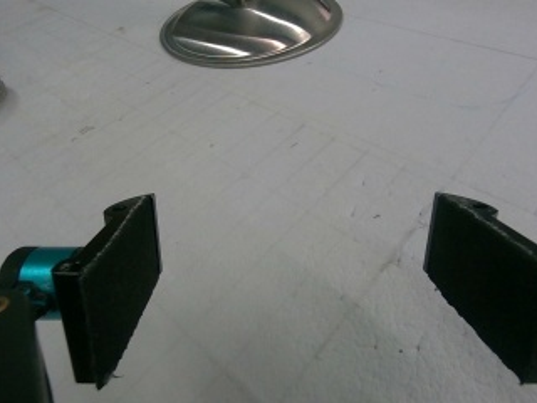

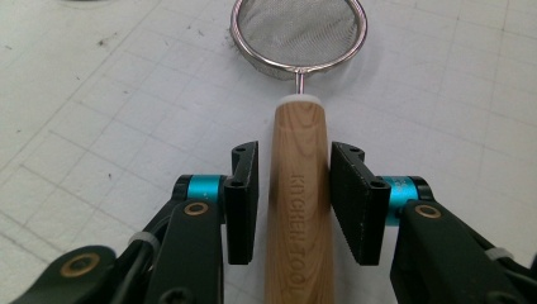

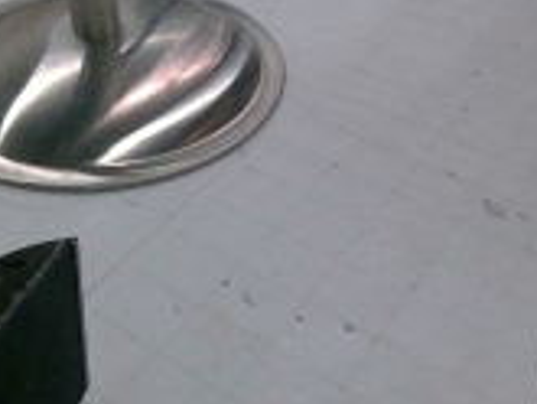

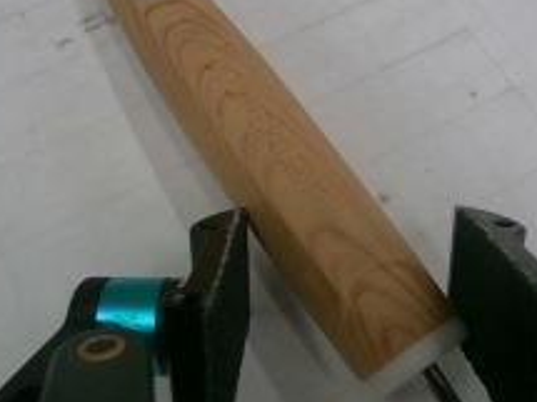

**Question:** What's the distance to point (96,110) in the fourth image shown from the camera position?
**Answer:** approximately 12.7 centimeters

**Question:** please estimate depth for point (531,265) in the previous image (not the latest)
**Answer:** approximately 22.6 centimeters

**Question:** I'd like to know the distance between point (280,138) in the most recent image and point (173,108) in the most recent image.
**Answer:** approximately 3.3 centimeters

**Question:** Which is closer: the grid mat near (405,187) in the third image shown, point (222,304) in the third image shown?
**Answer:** point (222,304) in the third image shown

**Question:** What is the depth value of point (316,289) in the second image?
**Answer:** approximately 7.7 centimeters

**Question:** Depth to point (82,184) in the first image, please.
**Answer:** approximately 18.4 centimeters

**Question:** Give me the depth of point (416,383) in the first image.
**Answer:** approximately 11.2 centimeters

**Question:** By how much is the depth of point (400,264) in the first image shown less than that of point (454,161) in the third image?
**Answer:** 12.4 centimeters

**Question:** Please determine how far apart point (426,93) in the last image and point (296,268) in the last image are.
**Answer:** approximately 5.9 centimeters

